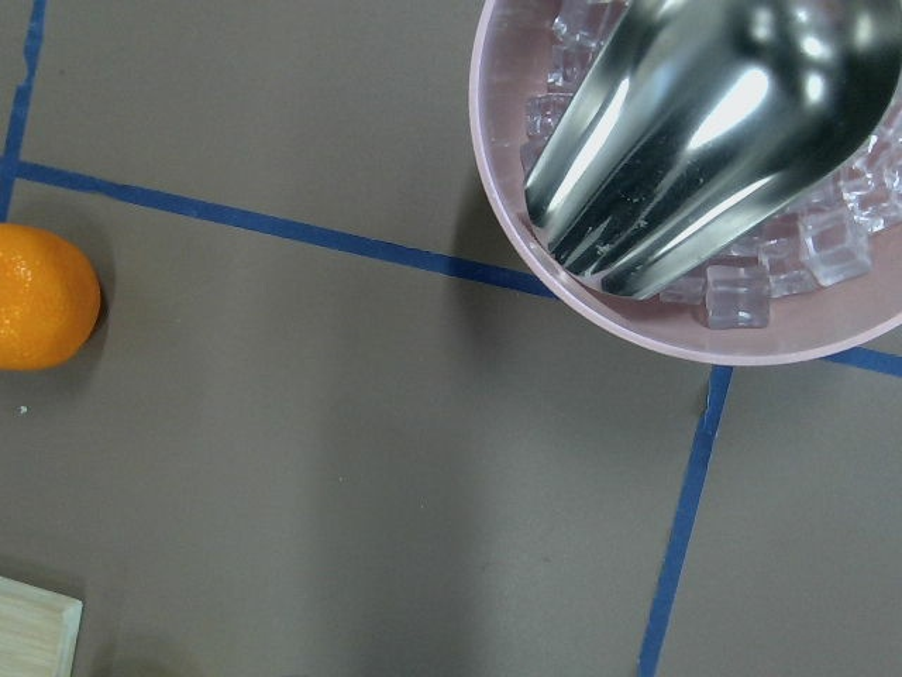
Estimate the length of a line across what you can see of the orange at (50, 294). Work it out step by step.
Real size ≈ 6.8 cm
Endpoints: (50, 233), (50, 366)
Size in the image = 366 - 233 = 133 px
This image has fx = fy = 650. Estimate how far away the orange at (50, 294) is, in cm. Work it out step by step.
Distance from the camera = focal length · real size / size in the image = 650 · 6.8 / 133 = 33.2 cm
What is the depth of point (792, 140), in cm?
24.5
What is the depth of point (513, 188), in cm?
27.1
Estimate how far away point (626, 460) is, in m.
0.338
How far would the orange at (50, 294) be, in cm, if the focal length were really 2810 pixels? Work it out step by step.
Distance from the camera = focal length · real size / size in the image = 2810 · 6.8 / 133 = 143.7 cm
